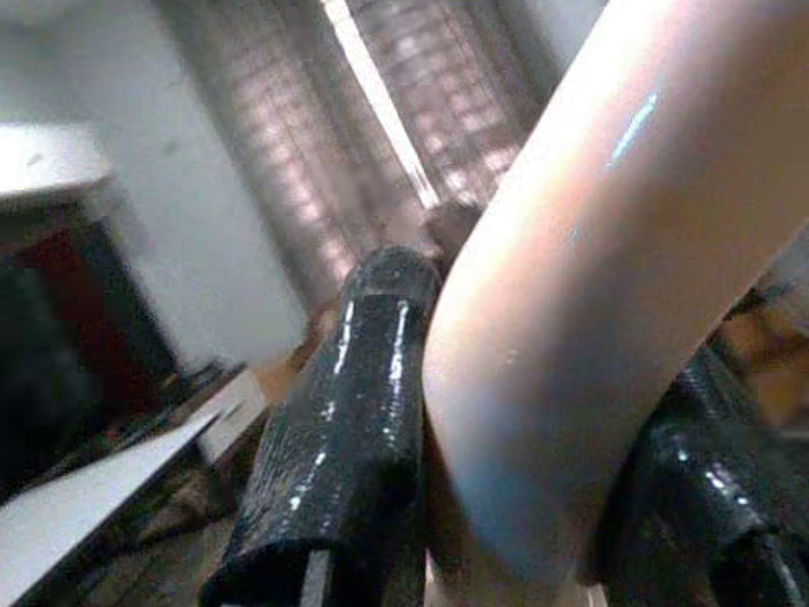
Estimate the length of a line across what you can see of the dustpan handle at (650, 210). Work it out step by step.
True size ≈ 2.4 cm
Edge pixels: (537, 126), (749, 285)
Size in pixels = √((749 - 537)² + (285 - 126)²) = 265 px
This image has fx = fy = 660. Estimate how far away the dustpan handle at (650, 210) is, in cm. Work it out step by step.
Distance from the camera = focal length × true size / size in pixels = 660 × 2.4 / 265 = 6.0 cm
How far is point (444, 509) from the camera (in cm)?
6.5
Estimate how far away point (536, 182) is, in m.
0.06
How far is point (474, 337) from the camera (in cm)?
6.1
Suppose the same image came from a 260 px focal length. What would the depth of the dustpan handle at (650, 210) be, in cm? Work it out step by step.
Distance from the camera = focal length × true size / size in pixels = 260 × 2.4 / 265 = 2.4 cm
